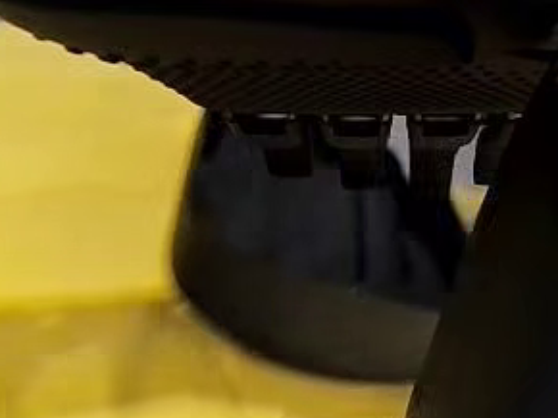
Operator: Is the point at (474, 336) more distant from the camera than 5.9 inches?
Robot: No
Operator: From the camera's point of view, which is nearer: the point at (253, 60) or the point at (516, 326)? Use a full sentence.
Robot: The nearer to the camera, of the point at (253, 60) and the point at (516, 326), is the point at (516, 326).
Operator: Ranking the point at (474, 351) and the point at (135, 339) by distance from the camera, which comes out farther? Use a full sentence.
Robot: Of the point at (474, 351) and the point at (135, 339), the one sitting further away is the point at (135, 339).
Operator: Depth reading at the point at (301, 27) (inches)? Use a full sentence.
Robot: In this image, the depth of the point at (301, 27) is roughly 2.6 inches.
